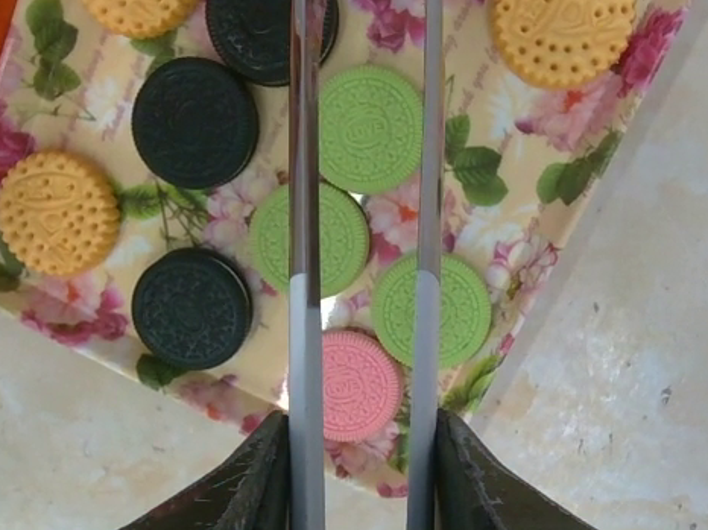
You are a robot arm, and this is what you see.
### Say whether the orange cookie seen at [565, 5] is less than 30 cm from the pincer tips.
Yep.

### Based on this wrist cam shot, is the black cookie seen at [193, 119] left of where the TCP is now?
Yep.

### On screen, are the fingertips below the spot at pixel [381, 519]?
Nope.

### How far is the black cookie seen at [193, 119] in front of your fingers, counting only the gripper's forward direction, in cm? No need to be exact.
13

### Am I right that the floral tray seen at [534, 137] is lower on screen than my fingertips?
Nope.

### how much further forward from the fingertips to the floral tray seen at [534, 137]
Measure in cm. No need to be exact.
13

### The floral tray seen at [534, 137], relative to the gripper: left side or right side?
right

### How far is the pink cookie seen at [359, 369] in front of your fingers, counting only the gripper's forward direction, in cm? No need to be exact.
7

